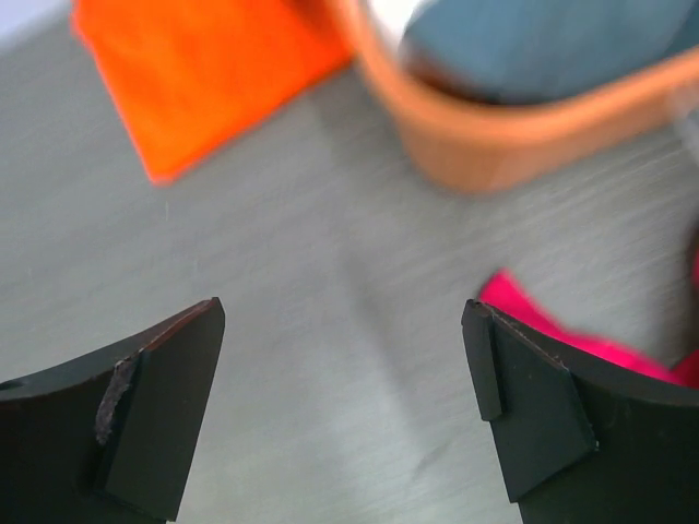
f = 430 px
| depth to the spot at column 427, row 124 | 7.4 inches |
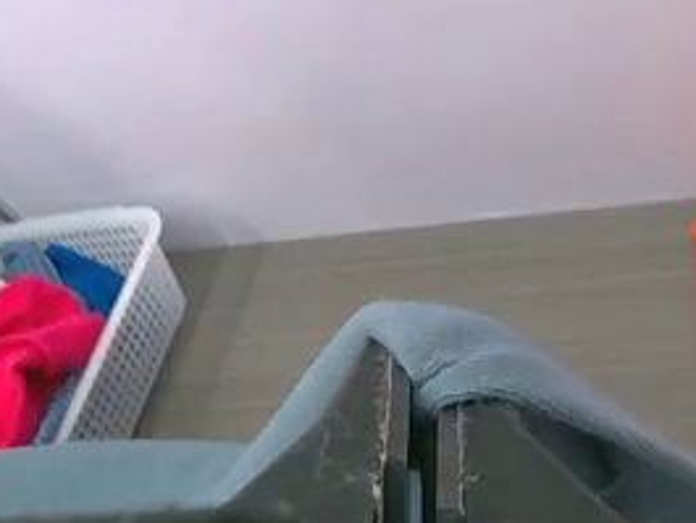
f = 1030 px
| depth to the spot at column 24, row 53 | 34.7 inches |
